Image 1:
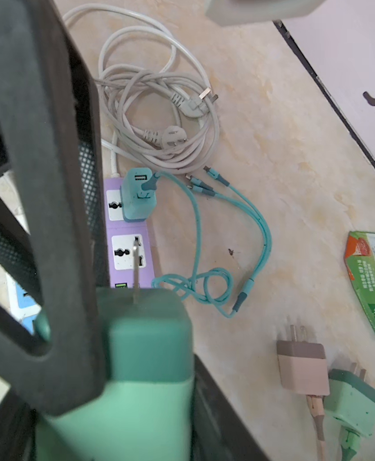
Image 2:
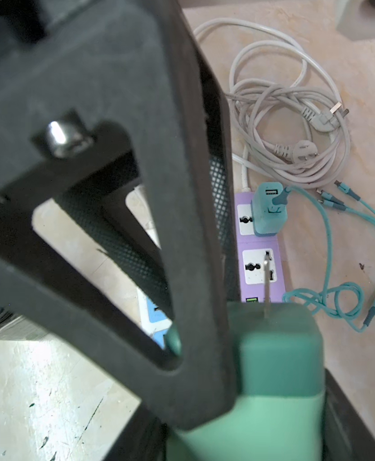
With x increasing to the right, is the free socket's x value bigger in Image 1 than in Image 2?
no

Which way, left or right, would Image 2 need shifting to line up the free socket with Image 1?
left

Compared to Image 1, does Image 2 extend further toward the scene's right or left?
left

